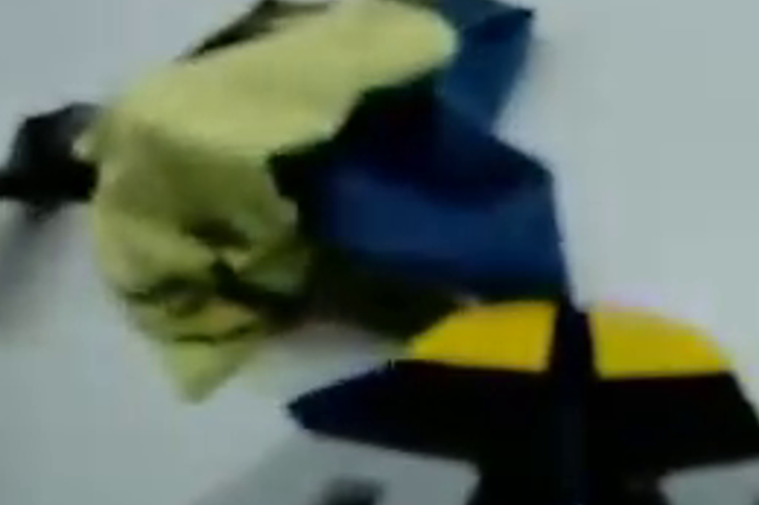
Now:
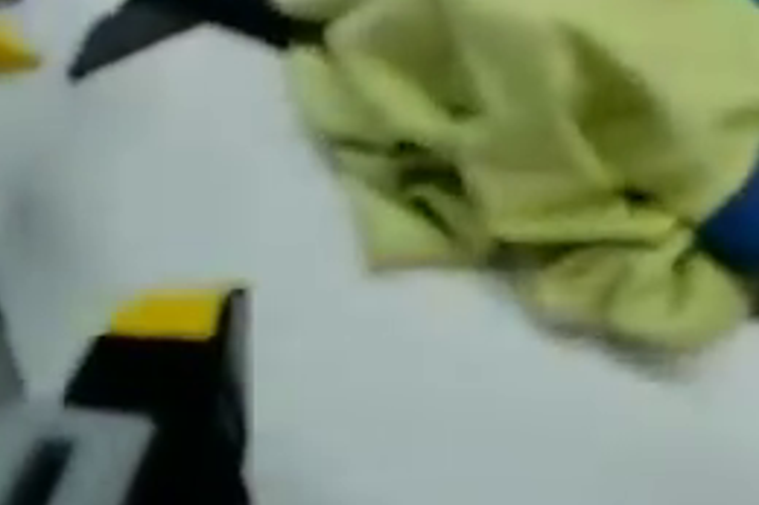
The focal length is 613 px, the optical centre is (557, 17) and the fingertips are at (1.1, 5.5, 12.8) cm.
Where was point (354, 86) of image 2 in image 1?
[133, 236]
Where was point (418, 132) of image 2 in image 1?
[180, 266]
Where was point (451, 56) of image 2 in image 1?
[179, 192]
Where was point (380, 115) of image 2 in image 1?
[149, 258]
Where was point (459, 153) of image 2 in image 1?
[216, 273]
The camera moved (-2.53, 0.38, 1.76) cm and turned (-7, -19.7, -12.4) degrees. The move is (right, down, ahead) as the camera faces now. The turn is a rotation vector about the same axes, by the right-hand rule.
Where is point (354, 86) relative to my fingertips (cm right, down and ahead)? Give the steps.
In image 1: (133, 236)
Lens distortion: too large to triangulate
Depth by eye ≈ 21.2 cm
Right of the camera ≈ -7.3 cm
Down from the camera ≈ 2.5 cm
From the fingertips = (right, down, depth) − fingertips = (-7.3, 2.5, 21.2) − (1.1, 5.5, 12.8) = (-8.4, -3.0, 8.4) cm
If I closed now, would that point be between the fingertips? no
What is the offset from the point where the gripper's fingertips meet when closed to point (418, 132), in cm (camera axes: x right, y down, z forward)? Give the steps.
In image 1: (180, 266)
Lens distortion: too large to triangulate
Depth by eye ≈ 20.3 cm
Right of the camera = (x − centre x) × depth / focal length = (418 − 557) × 20.3 / 613 = -4.6 cm
Down from the camera = (y − centre y) × depth / focal length = (132 − 17) × 20.3 / 613 = 3.8 cm
From the fingertips = (right, down, depth) − fingertips = (-4.6, 3.8, 20.3) − (1.1, 5.5, 12.8) = (-5.7, -1.7, 7.5) cm
If I closed now, would that point be between the fingertips? no
